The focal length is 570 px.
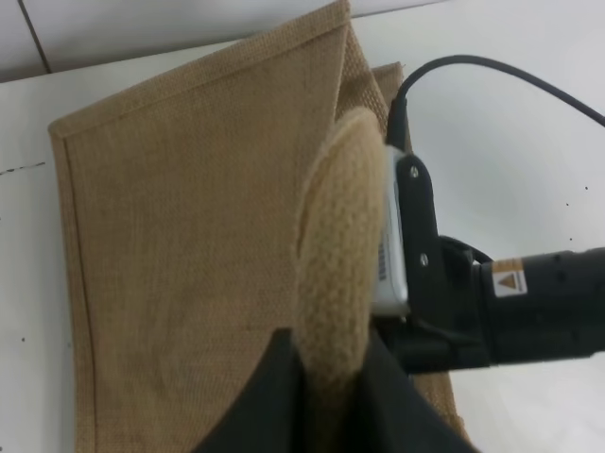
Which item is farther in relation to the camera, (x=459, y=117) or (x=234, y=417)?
(x=459, y=117)

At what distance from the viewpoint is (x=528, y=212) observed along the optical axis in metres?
0.459

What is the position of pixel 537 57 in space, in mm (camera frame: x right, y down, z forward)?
(196, -148, 493)

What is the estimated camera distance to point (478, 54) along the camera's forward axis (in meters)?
0.483

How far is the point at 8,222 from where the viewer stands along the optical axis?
1.378 feet

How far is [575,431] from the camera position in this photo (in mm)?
419

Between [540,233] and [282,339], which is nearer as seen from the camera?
[282,339]

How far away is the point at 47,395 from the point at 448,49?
0.404 meters

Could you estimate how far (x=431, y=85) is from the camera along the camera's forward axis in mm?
459

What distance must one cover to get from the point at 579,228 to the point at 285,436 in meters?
0.445

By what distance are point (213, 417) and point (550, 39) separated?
0.414m

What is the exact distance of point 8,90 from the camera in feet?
1.440

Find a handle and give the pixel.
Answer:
[338, 264]

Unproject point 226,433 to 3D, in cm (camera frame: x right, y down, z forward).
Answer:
(-1.2, 2.9, 8.2)

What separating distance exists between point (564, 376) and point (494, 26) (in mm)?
288

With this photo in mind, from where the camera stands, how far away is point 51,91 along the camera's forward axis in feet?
1.467

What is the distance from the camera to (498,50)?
486mm

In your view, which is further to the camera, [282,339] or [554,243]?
[554,243]
